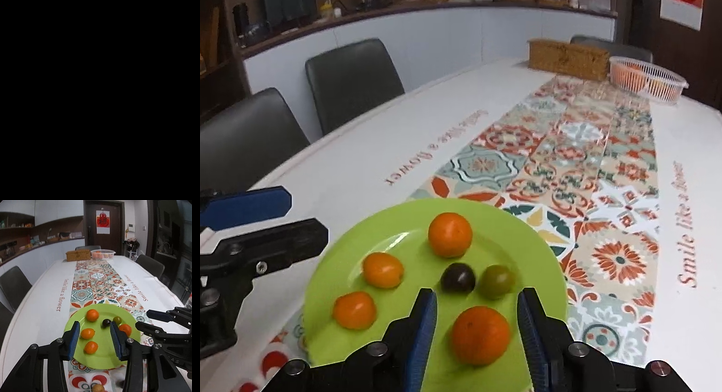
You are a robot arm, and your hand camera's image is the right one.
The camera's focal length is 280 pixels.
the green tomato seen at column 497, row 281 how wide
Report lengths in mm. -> About 27 mm, judging by the image.
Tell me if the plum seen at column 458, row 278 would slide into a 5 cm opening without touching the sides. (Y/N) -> Y
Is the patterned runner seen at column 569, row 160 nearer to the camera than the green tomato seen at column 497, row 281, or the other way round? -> The green tomato is closest.
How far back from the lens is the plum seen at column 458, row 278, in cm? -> Maybe 21.9 cm.
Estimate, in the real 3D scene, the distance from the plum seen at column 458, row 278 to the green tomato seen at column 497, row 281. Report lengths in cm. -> That's roughly 3.1 cm.
